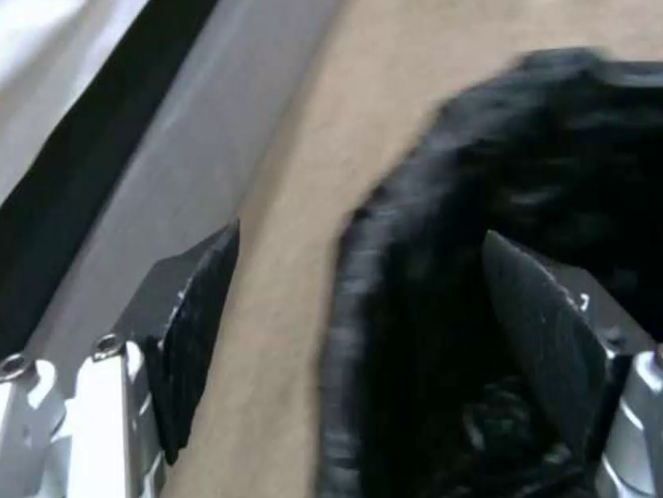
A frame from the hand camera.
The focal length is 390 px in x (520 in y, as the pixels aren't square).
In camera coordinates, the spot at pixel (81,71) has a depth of 249mm.
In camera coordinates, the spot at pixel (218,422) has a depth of 449mm.
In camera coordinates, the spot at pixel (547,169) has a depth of 203mm.
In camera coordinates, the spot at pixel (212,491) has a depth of 417mm.
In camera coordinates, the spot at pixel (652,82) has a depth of 175mm.
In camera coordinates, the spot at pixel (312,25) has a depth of 656mm.
